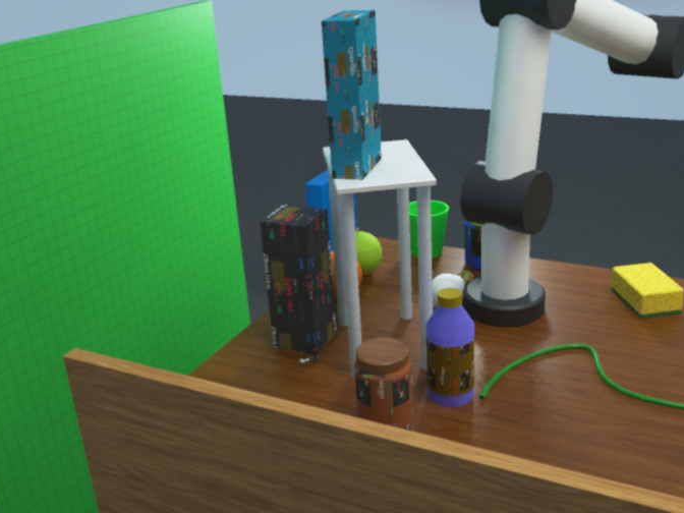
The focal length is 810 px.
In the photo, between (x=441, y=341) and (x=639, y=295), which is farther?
(x=639, y=295)

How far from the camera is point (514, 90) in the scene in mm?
1096

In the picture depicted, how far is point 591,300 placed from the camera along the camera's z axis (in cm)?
125.1

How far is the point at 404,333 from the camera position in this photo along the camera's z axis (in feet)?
3.916

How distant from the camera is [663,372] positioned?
105.7cm

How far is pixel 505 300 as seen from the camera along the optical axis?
119.3cm

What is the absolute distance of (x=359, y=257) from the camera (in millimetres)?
1344

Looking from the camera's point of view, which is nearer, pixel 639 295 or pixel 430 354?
pixel 430 354

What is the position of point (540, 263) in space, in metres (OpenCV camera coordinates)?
(0.343, 0.011, 1.389)

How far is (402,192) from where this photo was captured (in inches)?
45.30

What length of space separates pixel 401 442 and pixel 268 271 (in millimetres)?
444

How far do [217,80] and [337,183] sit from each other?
0.682m

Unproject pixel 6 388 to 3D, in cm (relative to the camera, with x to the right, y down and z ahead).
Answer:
(-50.4, 19.8, 121.3)

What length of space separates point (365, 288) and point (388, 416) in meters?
0.431

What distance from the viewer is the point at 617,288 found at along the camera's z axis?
1.255 metres

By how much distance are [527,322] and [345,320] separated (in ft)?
0.887

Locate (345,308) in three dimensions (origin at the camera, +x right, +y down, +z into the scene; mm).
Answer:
(5, 79, 1213)

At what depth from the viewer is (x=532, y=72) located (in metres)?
1.088

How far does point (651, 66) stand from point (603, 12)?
15.3 cm

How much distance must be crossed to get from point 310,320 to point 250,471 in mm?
315
